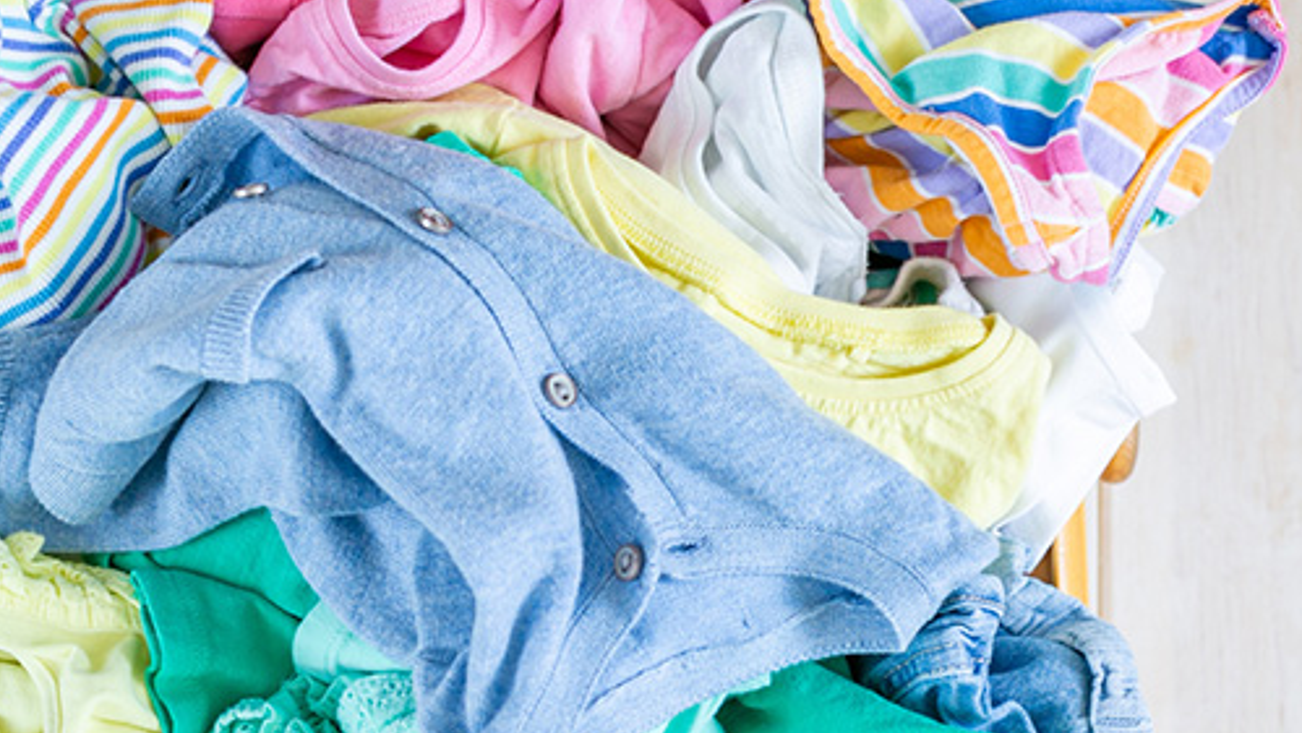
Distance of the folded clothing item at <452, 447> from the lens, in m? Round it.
Roughly 0.87 m

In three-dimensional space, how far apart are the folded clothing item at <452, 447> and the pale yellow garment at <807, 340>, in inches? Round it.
Roughly 6 in

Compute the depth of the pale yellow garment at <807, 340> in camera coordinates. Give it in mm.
Roughly 931 mm

